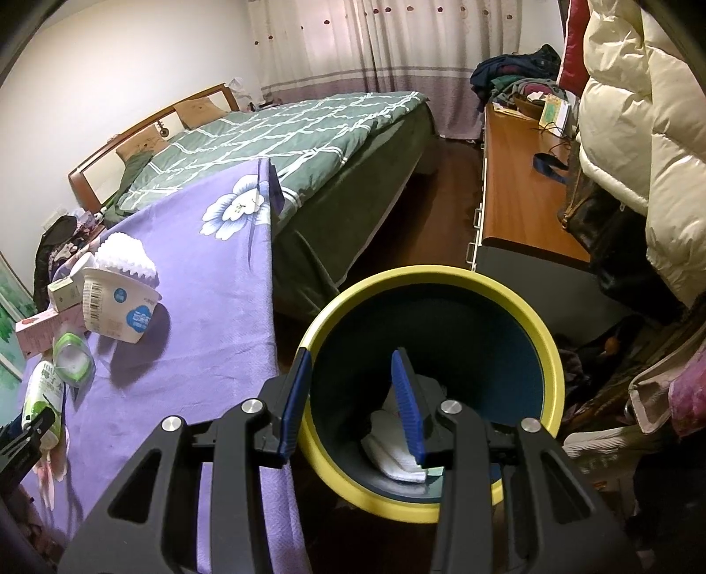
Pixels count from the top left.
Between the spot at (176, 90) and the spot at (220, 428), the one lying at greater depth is the spot at (176, 90).
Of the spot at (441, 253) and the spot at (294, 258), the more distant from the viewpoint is the spot at (441, 253).
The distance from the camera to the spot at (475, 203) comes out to 155 centimeters.
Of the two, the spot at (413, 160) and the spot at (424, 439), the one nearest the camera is the spot at (424, 439).
